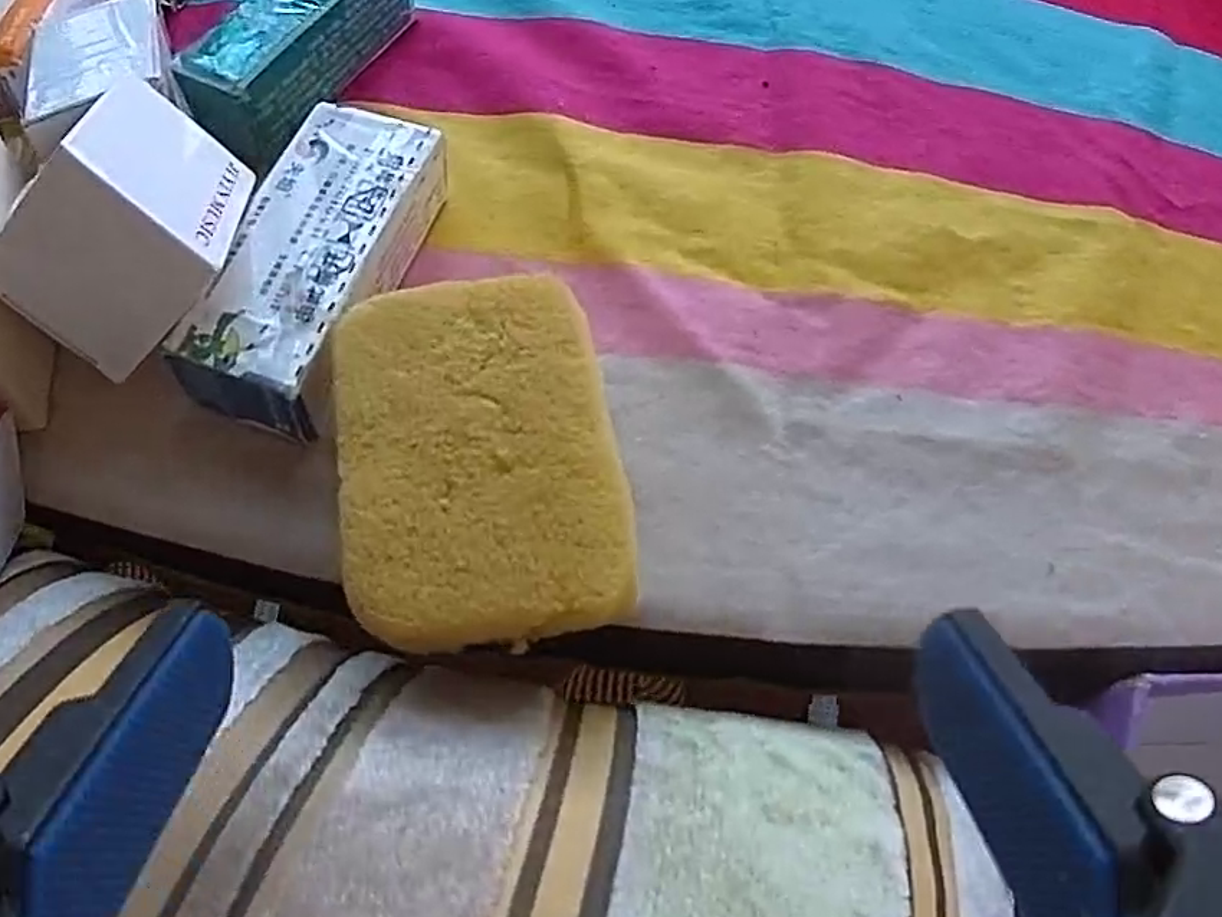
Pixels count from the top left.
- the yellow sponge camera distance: 15 centimetres.
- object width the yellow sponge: 5 centimetres.
